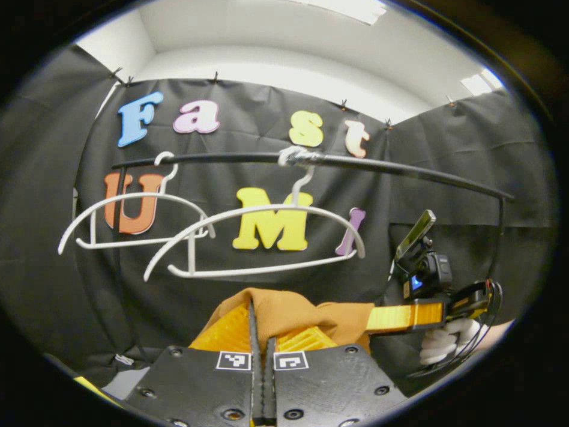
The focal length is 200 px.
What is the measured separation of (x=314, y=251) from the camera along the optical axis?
2.957 feet

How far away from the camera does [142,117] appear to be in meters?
0.59

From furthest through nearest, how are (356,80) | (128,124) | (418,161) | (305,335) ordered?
(356,80)
(418,161)
(128,124)
(305,335)

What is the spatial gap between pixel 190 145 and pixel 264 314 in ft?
2.62

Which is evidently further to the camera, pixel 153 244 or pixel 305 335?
pixel 153 244

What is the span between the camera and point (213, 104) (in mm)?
713

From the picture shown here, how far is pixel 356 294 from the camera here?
3.060ft

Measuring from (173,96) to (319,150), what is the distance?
77.2 cm

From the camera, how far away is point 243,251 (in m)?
0.78

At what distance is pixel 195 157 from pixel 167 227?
20.92 inches

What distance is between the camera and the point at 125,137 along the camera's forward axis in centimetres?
57.3

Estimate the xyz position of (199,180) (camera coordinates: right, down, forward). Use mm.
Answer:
(-333, -150, 708)

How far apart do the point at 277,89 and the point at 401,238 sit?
1.07m

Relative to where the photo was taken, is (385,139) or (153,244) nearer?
(153,244)

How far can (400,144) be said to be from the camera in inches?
36.74

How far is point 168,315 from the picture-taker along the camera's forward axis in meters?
0.67

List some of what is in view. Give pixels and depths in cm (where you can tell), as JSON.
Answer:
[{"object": "rail", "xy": [337, 161], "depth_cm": 24.0}, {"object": "bare white hanger", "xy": [252, 238]}]

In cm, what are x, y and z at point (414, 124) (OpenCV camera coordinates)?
(78.8, -59.8, 83.8)
